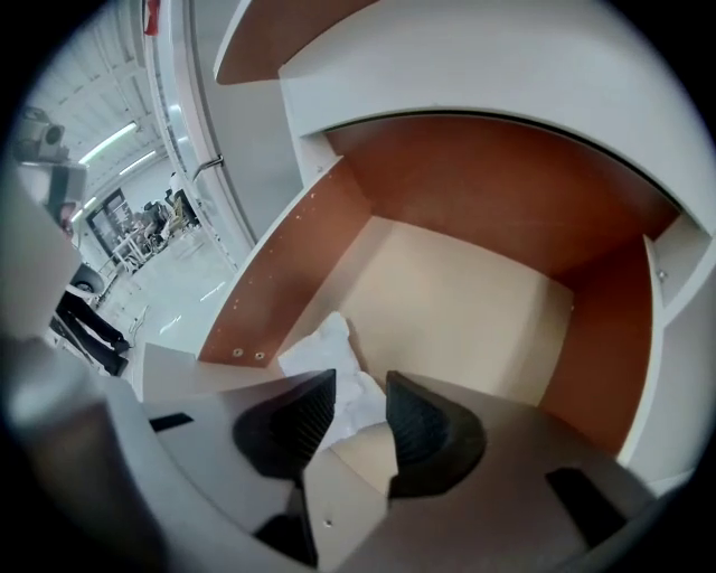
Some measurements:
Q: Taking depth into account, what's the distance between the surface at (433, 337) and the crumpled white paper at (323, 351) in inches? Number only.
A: 4.6
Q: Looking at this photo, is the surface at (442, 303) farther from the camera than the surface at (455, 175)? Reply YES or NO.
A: YES
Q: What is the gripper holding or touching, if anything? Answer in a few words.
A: Nothing that can be clearly seen
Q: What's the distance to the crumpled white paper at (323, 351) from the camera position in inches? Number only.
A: 7.0
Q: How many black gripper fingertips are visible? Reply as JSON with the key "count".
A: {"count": 2}
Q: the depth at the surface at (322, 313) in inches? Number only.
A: 8.2
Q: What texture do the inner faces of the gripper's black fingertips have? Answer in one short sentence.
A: They are covered in fine ridges.
